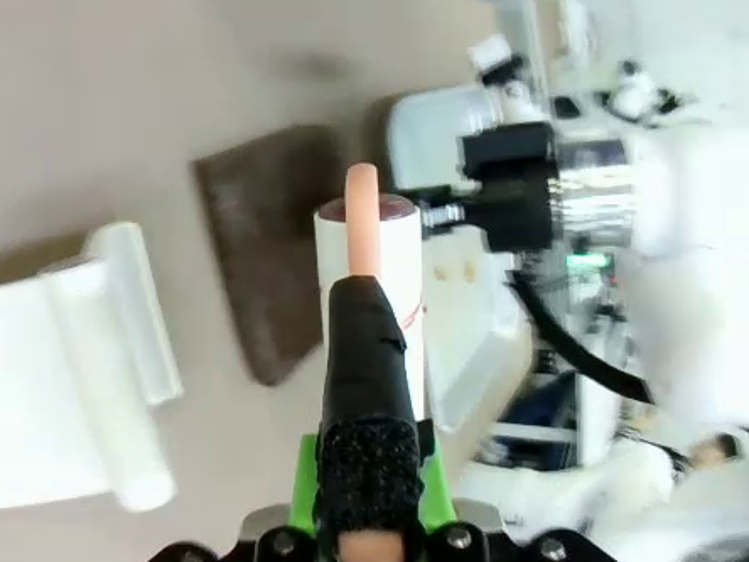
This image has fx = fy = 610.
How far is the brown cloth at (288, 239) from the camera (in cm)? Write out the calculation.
Actual size ~ 16.0 cm
Opposite edges: (262, 137), (316, 344)
Size in pixels = sqrt((316 - 262)**2 + (344 - 137)**2) = 214 px
Depth = focal length * actual size / size in pixels = 610 * 16.0 / 214 = 45.6 cm
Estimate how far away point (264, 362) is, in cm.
42.1
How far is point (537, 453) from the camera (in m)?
2.24
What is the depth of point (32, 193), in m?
0.29
